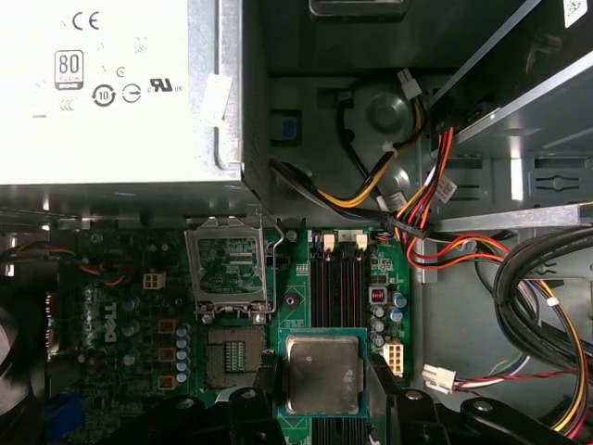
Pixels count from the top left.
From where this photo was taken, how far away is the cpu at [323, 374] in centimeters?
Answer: Roughly 15.4 centimeters.
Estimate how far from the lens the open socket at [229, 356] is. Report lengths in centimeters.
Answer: Roughly 24.3 centimeters.
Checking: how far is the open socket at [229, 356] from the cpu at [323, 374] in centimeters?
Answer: Roughly 10.8 centimeters.
